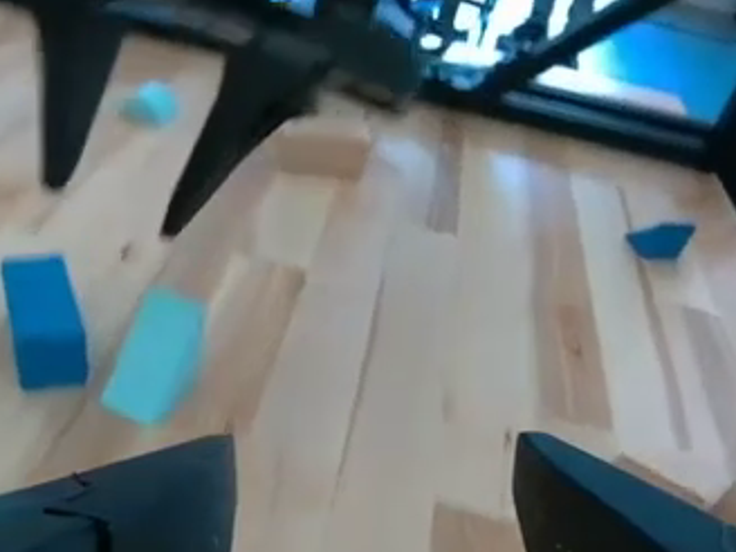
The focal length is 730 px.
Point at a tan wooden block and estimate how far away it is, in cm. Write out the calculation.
Pixel: (324, 142)
Opposite edges: (274, 148), (371, 148)
Span in pixels = 371 - 274 = 97 px
True span: about 6.9 cm
Distance = focal length * true span / span in pixels = 730 * 6.9 / 97 = 51.9 cm
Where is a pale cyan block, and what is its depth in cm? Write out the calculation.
Pixel: (158, 360)
Opposite edges: (133, 421), (186, 299)
Span in pixels = sqrt((186 - 133)^2 + (421 - 299)^2) = 133 px
True span: about 6.0 cm
Distance = focal length * true span / span in pixels = 730 * 6.0 / 133 = 32.9 cm
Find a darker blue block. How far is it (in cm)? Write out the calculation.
Pixel: (48, 333)
Opposite edges: (12, 326), (78, 316)
Span in pixels = sqrt((78 - 12)^2 + (326 - 316)^2) = 67 px
True span: about 2.8 cm
Distance = focal length * true span / span in pixels = 730 * 2.8 / 67 = 30.5 cm
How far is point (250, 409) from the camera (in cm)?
34.4
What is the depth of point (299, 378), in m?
0.365
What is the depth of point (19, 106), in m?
0.527
